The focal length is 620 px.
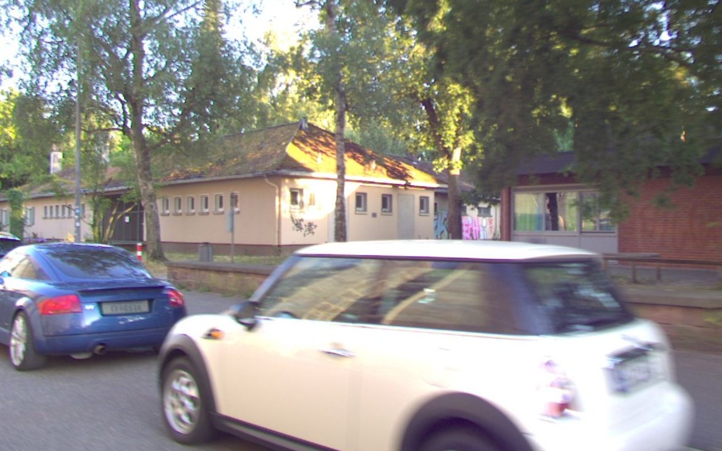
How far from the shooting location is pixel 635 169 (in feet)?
48.1

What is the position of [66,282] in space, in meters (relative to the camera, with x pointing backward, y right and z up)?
(-7.01, -3.18, -0.59)

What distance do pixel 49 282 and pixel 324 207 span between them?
18728 millimetres

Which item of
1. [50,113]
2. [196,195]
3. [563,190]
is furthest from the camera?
[196,195]

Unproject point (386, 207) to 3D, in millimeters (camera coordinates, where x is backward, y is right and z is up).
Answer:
(-28182, 1223, 806)

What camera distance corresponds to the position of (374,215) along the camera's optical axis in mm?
27458

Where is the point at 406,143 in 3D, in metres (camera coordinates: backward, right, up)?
(-27.88, 2.06, 3.64)

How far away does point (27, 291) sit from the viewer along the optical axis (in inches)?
272

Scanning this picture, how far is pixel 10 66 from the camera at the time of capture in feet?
59.5

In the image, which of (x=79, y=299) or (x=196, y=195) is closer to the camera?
(x=79, y=299)

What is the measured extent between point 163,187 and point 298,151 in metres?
7.32

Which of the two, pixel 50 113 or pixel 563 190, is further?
pixel 563 190

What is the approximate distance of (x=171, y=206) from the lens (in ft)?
99.5

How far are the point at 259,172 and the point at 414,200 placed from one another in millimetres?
8026

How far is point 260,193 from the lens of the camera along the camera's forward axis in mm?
25092

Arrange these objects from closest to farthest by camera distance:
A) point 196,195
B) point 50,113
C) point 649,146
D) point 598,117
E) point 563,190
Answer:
point 598,117
point 649,146
point 50,113
point 563,190
point 196,195

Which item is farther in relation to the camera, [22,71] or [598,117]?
[22,71]

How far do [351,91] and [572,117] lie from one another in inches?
215

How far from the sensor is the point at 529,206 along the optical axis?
23257 mm

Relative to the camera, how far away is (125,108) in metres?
20.8

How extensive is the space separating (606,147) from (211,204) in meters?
19.4

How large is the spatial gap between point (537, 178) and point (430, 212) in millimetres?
19911

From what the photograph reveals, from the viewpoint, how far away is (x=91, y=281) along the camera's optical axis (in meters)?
7.02
